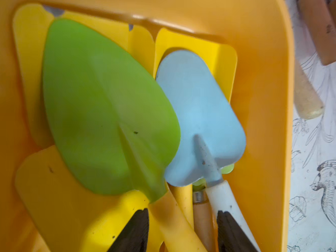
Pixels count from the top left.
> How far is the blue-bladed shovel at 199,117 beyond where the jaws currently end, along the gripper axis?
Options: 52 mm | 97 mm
52 mm
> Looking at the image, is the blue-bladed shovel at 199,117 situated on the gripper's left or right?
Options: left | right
right
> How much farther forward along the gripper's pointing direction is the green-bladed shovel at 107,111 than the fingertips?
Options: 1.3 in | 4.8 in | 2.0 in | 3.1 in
1.3 in
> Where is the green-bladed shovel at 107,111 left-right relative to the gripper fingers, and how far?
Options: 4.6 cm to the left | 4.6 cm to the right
4.6 cm to the left
